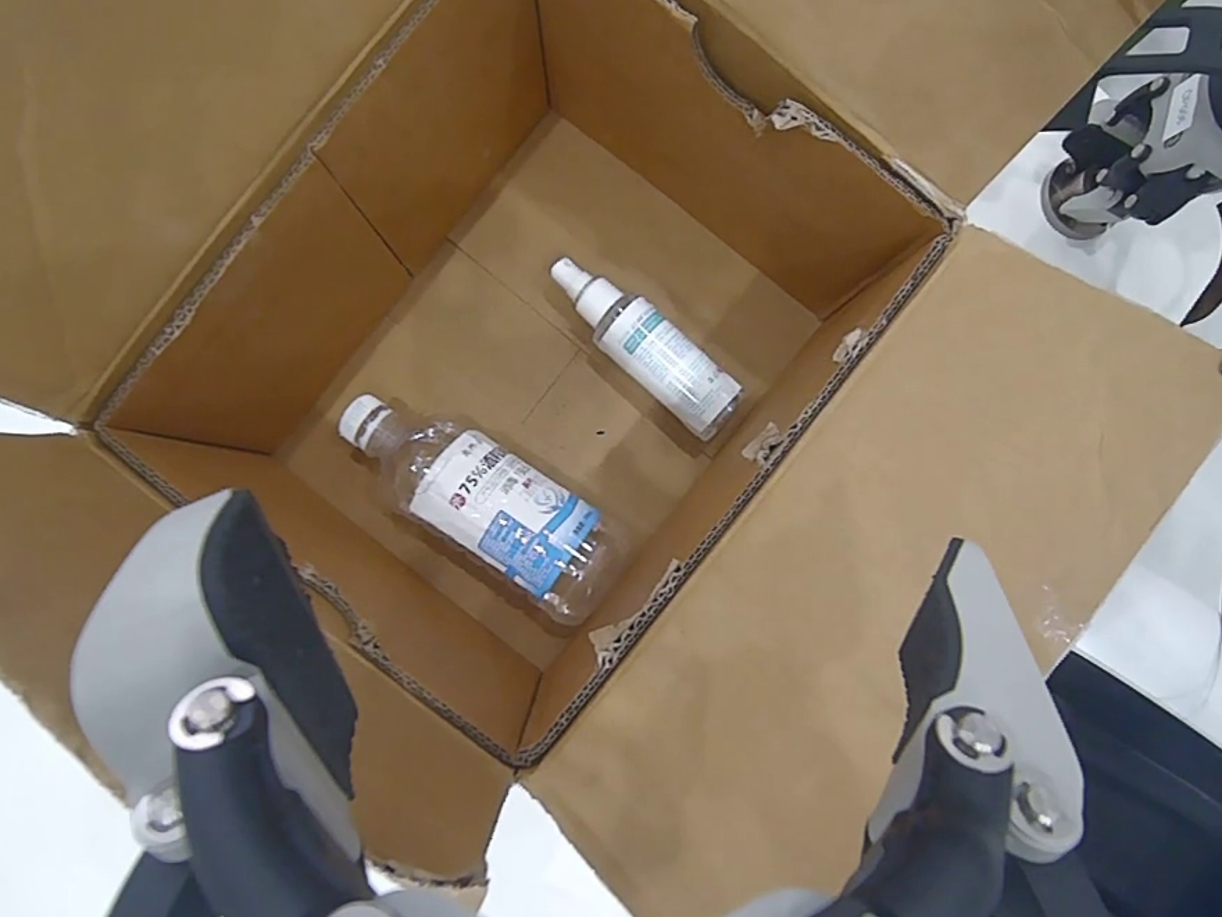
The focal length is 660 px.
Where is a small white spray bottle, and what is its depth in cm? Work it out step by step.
Pixel: (645, 342)
Endpoints: (554, 263), (727, 419)
Span in the image = sqrt((727 - 554)^2 + (419 - 263)^2) = 233 px
Physical span: about 14.1 cm
Depth = focal length * physical span / span in the image = 660 * 14.1 / 233 = 39.9 cm
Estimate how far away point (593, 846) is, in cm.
25.1
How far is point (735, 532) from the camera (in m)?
0.27
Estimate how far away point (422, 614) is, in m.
0.35
